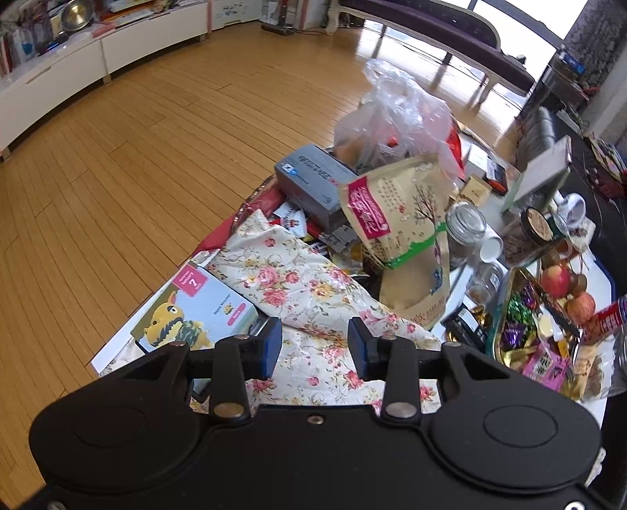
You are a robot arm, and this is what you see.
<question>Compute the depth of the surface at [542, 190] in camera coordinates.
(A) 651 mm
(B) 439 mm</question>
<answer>B</answer>
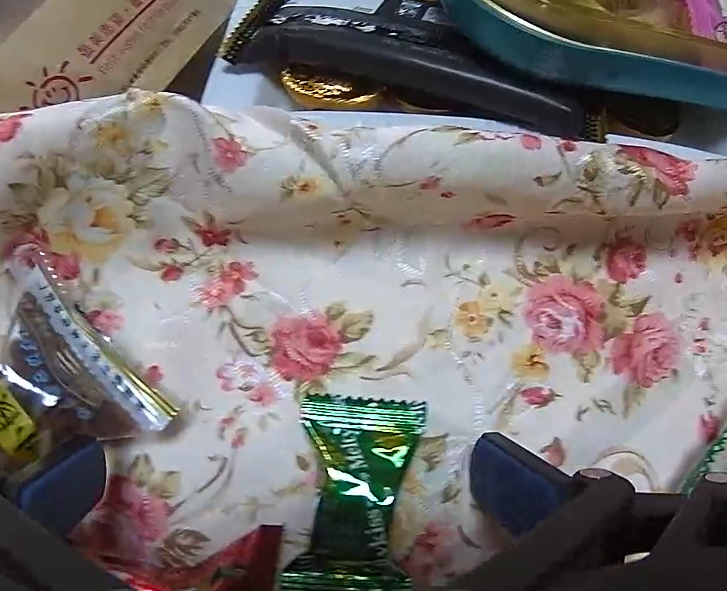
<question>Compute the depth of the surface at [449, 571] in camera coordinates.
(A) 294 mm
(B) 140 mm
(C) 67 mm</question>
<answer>B</answer>
